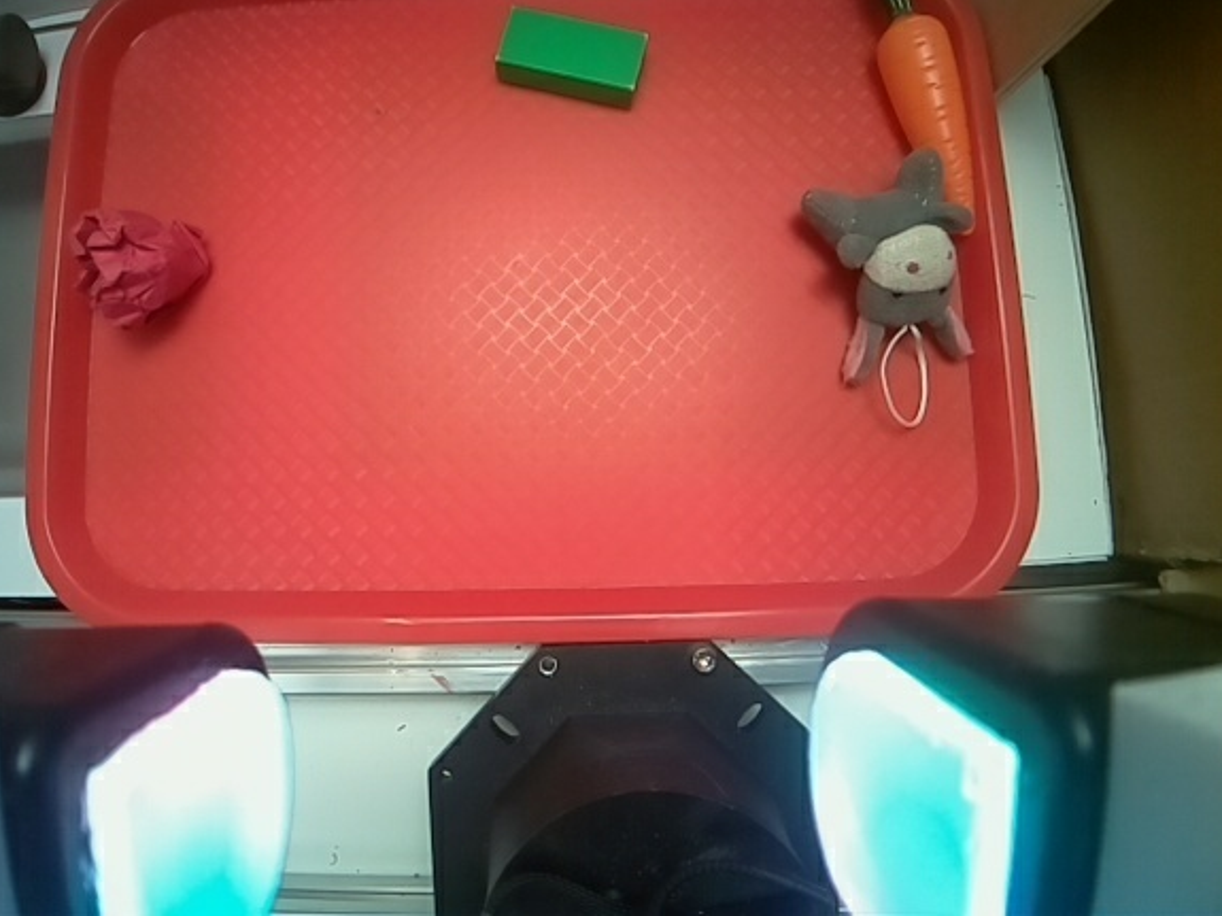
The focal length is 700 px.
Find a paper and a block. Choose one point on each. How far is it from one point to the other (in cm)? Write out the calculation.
Paper: pixel (141, 268), depth ≈ 26.9 cm
Block: pixel (574, 56), depth ≈ 30.1 cm
Gap across the image ≈ 19.8 cm
Depth gap = 30.1 - 26.9 = 3.2 cm
Total distance = √(gap across the image² + depth gap²) = √(19.8² + 3.2²) = 20.1 cm
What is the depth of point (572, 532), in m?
0.290
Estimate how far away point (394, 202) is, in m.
0.307
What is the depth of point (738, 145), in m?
0.304
